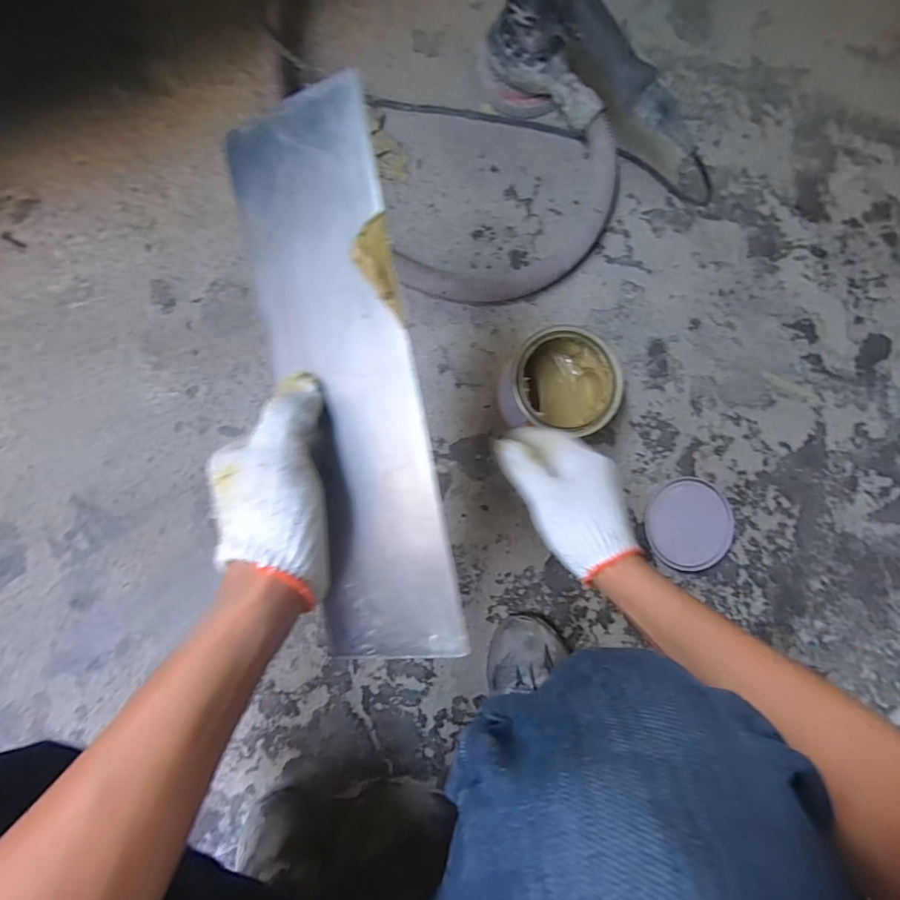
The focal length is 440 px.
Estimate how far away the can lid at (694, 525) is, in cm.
61.4
